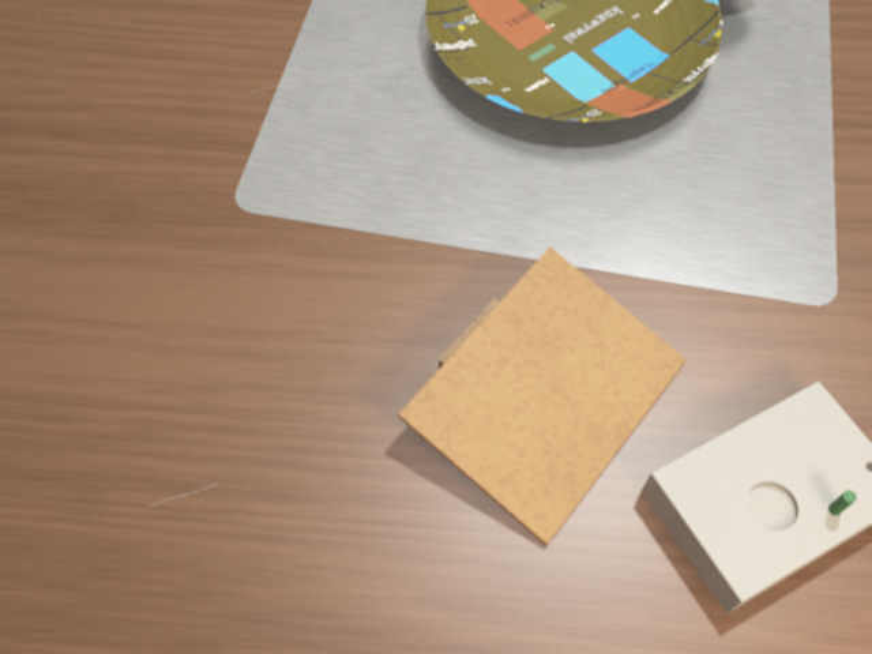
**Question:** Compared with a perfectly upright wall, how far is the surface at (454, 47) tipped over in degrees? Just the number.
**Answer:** 65

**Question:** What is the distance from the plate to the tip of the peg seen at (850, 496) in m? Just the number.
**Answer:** 0.018

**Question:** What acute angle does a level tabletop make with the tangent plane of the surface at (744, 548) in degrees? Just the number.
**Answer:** 0

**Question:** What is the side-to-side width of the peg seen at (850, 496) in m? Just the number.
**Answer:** 0.006

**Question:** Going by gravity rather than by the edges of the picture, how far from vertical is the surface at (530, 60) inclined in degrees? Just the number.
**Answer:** 90

